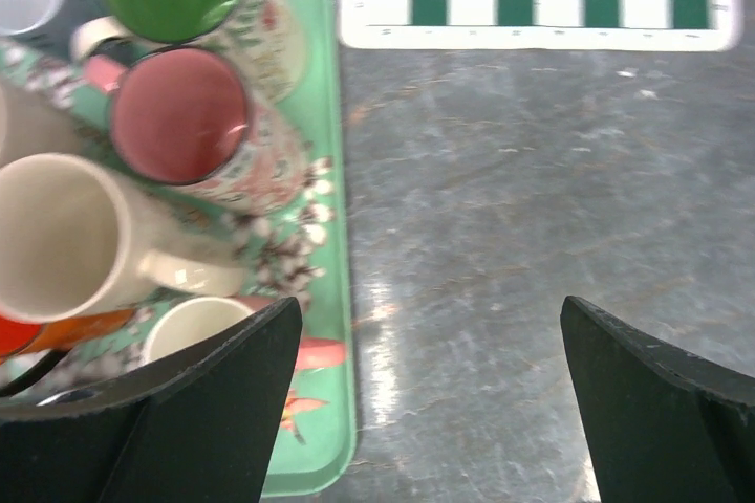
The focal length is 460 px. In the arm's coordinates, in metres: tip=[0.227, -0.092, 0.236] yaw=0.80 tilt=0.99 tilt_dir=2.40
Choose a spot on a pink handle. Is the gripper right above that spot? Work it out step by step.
Pink handle: pixel (103, 70)
Going straight down, the gripper lands at: (443, 307)
Offset right in the picture ~ -0.206 m
Offset up in the picture ~ 0.144 m
Picture right, in the arm's axes = (cos(yaw), sin(yaw)) = (cos(0.80), sin(0.80)) = (0.697, 0.717)
Picture up, in the arm's axes = (-sin(yaw), cos(yaw)) = (-0.717, 0.697)
Move = offset right * picture right + offset up * picture up = -0.206 * (0.697, 0.717) + 0.144 * (-0.717, 0.697) = (-0.247, -0.047) m
New position = tip + move = (0.227, -0.092) + (-0.247, -0.047) = (-0.020, -0.139) m
Distance to move = sqrt((-0.247)**2 + (-0.047)**2) = 0.251 m
Lined up (within 0.02 m)? 0.251 >= 0.02, so no
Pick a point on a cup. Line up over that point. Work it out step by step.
Cup: pixel (87, 243)
Going straight down, the gripper lands at: (443, 307)
Offset right in the picture ~ -0.235 m
Offset up in the picture ~ 0.042 m
Picture right, in the arm's axes = (cos(yaw), sin(yaw)) = (cos(0.80), sin(0.80)) = (0.697, 0.717)
Picture up, in the arm's axes = (-sin(yaw), cos(yaw)) = (-0.717, 0.697)
Move = offset right * picture right + offset up * picture up = -0.235 * (0.697, 0.717) + 0.042 * (-0.717, 0.697) = (-0.194, -0.139) m
New position = tip + move = (0.227, -0.092) + (-0.194, -0.139) = (0.033, -0.231) m
Distance to move = sqrt((-0.194)**2 + (-0.139)**2) = 0.239 m
Lined up before moving (within 0.02 m)? 0.239 >= 0.02, so no
